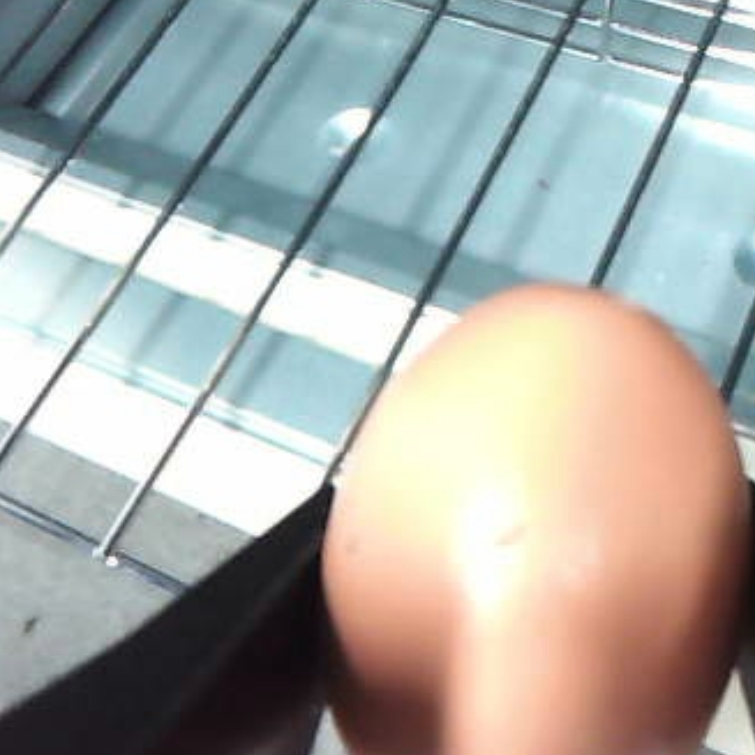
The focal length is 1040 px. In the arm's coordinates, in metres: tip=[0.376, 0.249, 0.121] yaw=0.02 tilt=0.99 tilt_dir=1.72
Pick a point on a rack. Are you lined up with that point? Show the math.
Rack: pixel (536, 86)
Going straight down, the gripper lands at: (539, 514)
Gap right in the image ≈ -0.010 m
Gap up in the image ≈ 0.116 m
Image right, in the arm's axes = (cos(yaw), sin(yaw)) = (cos(0.02), sin(0.02)) = (1.000, 0.020)
Image up, in the arm's axes = (-sin(yaw), cos(yaw)) = (-0.020, 1.000)
Move = gap right × image right + gap up × image up = -0.010 × (1.000, 0.020) + 0.116 × (-0.020, 1.000) = (-0.012, 0.116) m
Target = tip + move = (0.376, 0.249) + (-0.012, 0.116) = (0.364, 0.365) m
Length of the move = √((-0.012)² + 0.116²) = 0.117 m
Lined up (within 0.02 m)? 0.117 ≥ 0.02, so no
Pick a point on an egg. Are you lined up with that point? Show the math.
Egg: pixel (536, 557)
Going straight down, the gripper lands at: (539, 514)
Gap right in the image ≈ 0.006 m
Gap up in the image ≈ -0.017 m
Image right, in the arm's axes = (cos(yaw), sin(yaw)) = (cos(0.02), sin(0.02)) = (1.000, 0.020)
Image up, in the arm's axes = (-sin(yaw), cos(yaw)) = (-0.020, 1.000)
Move = gap right × image right + gap up × image up = 0.006 × (1.000, 0.020) + (-0.017) × (-0.020, 1.000) = (0.006, -0.017) m
Target = tip + move = (0.376, 0.249) + (0.006, -0.017) = (0.382, 0.232) m
Length of the move = √(0.006² + (-0.017)²) = 0.018 m
Lined up (within 0.02 m)? 0.018 < 0.02, so yes
